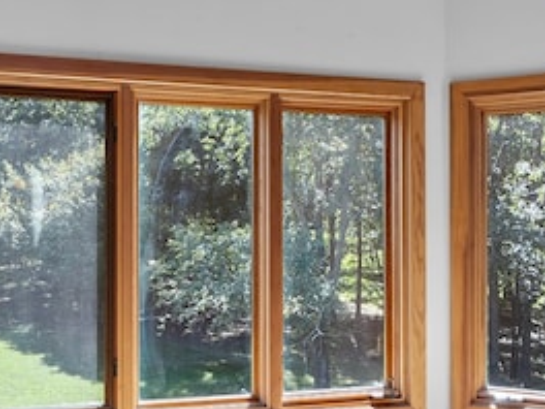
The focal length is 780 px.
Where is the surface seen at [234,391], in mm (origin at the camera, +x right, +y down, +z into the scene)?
(-185, 876, 3648)

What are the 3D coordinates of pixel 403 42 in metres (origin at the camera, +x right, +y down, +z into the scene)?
(0.62, -0.78, 3.88)

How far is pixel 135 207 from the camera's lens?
339 centimetres

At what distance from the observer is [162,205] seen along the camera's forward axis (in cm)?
349

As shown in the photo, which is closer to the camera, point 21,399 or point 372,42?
point 21,399

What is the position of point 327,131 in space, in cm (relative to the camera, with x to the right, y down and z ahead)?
(25, -35, 383)

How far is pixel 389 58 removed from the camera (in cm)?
385

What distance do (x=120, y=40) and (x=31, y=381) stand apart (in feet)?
4.97

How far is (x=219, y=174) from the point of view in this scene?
3.62 metres

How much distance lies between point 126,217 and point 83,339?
57cm

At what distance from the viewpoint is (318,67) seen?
3.71m

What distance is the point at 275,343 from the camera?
12.0 feet

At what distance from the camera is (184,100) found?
3524 mm

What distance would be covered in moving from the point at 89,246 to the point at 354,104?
1446 millimetres

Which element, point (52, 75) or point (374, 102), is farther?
point (374, 102)

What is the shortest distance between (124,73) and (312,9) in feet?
3.19

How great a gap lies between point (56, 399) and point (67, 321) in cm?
34

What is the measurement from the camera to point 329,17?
3.74 m

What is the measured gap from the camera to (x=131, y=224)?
3.37 m

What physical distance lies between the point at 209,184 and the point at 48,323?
0.96 metres

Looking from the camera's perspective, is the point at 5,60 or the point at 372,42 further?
the point at 372,42
